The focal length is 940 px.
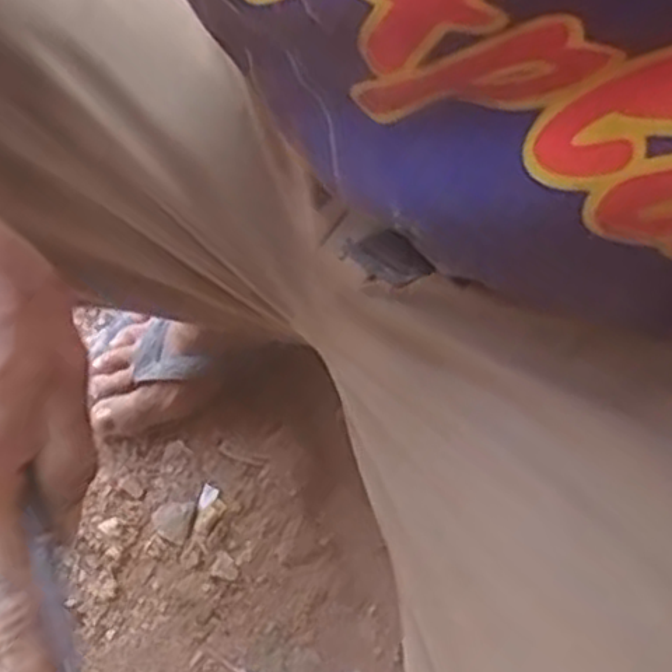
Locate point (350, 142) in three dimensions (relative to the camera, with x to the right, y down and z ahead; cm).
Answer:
(0.3, -6.5, 33.1)

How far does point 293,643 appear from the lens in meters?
0.64

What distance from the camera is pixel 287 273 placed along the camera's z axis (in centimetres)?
42.5

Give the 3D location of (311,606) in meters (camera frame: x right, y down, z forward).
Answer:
(-0.018, 0.190, 0.652)

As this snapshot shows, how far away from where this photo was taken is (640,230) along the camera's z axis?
0.878 feet

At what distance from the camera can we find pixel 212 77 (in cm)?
45.1

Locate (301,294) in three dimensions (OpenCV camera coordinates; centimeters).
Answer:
(-1.7, -1.8, 42.4)

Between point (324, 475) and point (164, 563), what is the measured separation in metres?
0.13

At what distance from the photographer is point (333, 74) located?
307 mm

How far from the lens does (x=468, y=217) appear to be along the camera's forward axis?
1.028 feet

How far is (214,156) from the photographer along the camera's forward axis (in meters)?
0.43

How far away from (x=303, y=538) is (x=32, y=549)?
38.5 cm

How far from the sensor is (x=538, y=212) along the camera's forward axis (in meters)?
0.30

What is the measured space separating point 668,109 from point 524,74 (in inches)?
1.46

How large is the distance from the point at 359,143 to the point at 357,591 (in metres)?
0.41

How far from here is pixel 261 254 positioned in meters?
0.43

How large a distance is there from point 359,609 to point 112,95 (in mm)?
399
